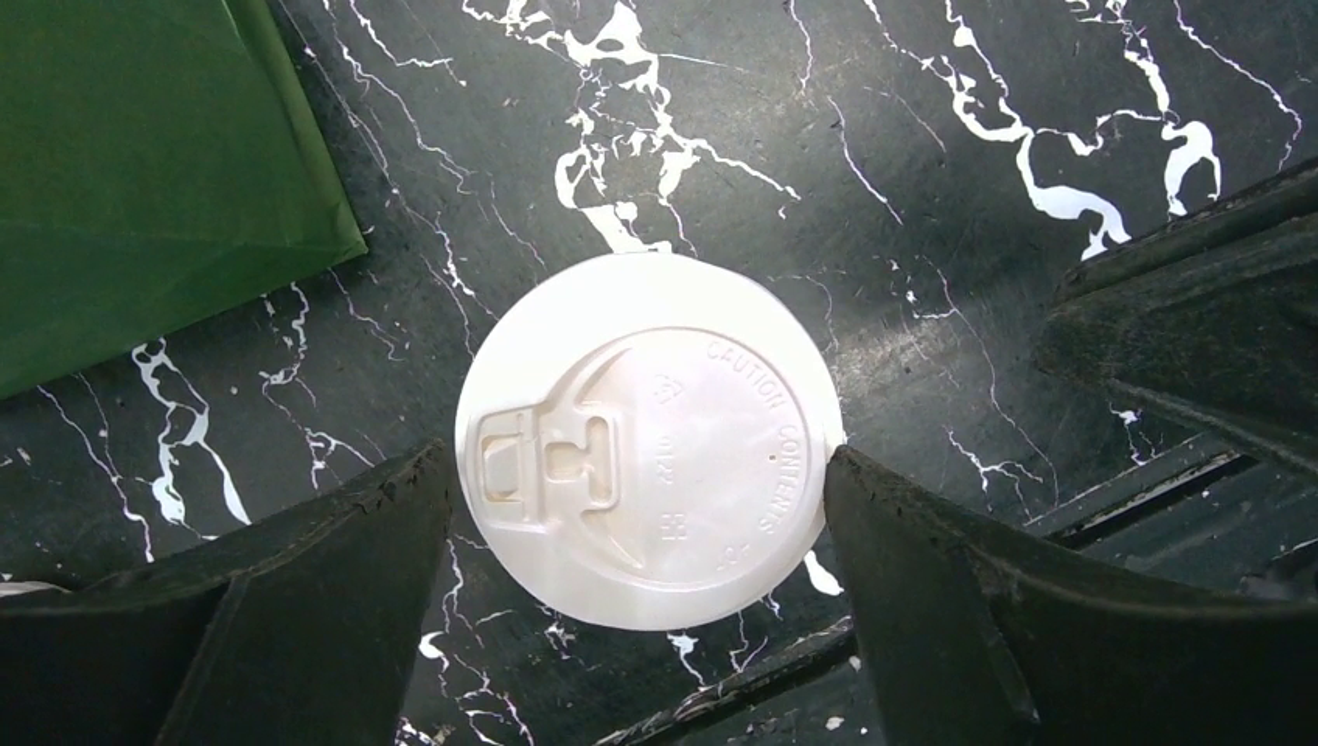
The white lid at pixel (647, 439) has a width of 8 centimetres.
